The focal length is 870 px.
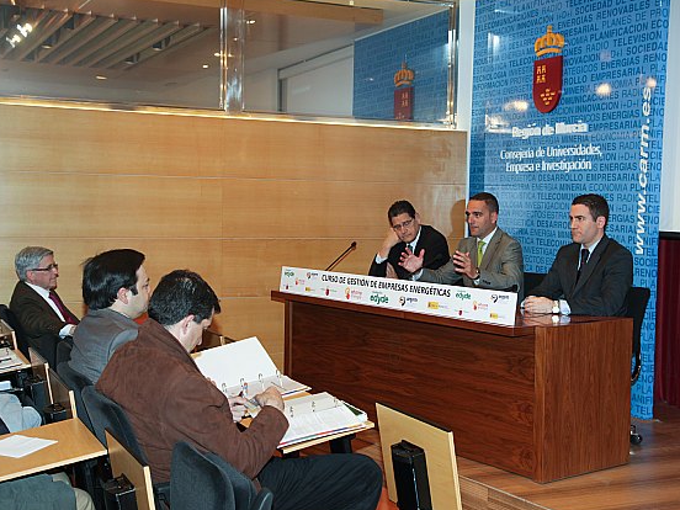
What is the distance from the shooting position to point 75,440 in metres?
3.08

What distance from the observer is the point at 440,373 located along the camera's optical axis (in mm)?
4775

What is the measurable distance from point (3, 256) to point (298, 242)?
240 cm

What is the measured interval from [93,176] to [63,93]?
2.28 feet

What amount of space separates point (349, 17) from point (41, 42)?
271cm

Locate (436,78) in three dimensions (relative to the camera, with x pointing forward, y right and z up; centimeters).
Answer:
(807, 90, 165)

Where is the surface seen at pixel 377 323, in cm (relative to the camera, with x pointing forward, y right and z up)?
(523, 23, -41)

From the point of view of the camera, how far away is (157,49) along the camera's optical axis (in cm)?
708

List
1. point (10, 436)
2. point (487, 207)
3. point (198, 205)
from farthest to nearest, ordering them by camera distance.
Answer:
point (198, 205)
point (487, 207)
point (10, 436)

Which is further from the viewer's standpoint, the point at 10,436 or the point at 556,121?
the point at 556,121

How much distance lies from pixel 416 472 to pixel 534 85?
16.5 ft

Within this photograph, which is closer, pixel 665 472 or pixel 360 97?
pixel 665 472

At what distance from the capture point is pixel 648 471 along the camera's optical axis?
455 centimetres

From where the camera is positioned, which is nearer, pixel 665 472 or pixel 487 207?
pixel 665 472

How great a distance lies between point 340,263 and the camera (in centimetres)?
772

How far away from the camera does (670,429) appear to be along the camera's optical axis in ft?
18.4

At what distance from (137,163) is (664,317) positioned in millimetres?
4196

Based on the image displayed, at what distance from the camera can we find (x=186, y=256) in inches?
279

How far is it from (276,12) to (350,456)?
498 centimetres

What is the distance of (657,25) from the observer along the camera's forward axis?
598 centimetres

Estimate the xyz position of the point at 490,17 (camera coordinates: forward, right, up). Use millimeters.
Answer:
(7715, 1346, 2115)

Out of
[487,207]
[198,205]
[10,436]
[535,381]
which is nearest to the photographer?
[10,436]

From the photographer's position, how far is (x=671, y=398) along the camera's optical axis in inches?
248
